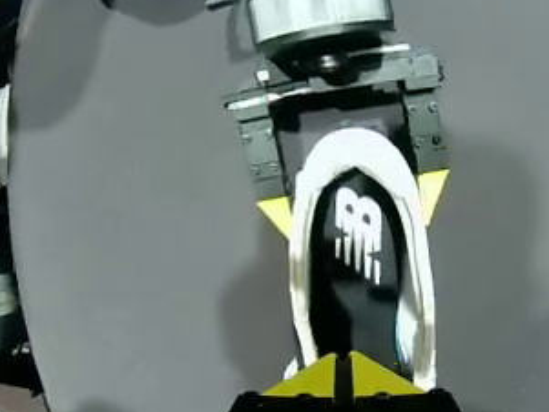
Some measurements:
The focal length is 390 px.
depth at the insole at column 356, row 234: 24 centimetres
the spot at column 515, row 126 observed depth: 26 centimetres
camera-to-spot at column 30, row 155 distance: 35 centimetres
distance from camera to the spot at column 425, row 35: 28 centimetres
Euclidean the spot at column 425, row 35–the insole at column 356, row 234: 18 centimetres
